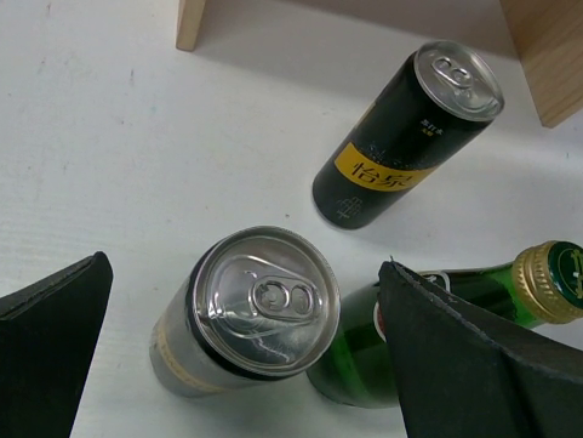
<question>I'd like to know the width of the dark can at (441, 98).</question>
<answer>It measures about 5.3 centimeters.</answer>
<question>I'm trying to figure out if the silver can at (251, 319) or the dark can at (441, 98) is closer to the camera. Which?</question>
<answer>Looks like the silver can.</answer>
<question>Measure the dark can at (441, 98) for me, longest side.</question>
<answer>around 14.8 centimeters</answer>
